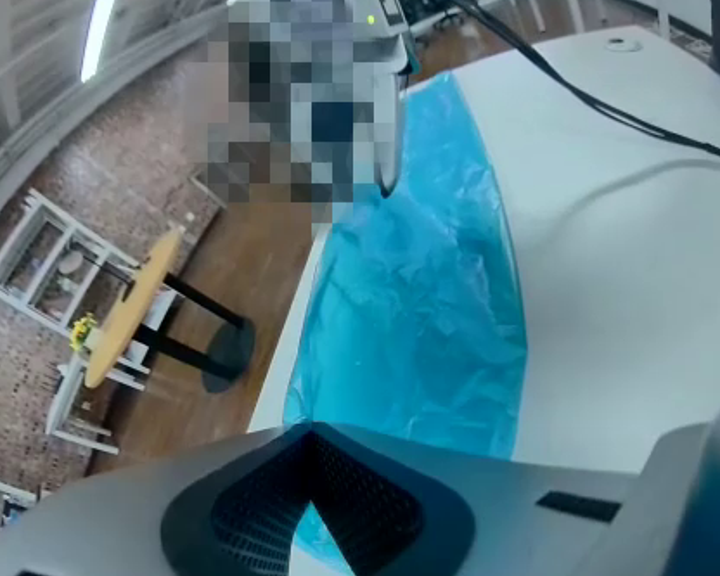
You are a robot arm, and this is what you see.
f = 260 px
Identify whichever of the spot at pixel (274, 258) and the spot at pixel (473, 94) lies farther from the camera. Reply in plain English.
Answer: That's the spot at pixel (274, 258).
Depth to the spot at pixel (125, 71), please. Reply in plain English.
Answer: Roughly 2.0m.
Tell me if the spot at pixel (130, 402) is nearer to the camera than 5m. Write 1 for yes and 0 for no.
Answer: 1
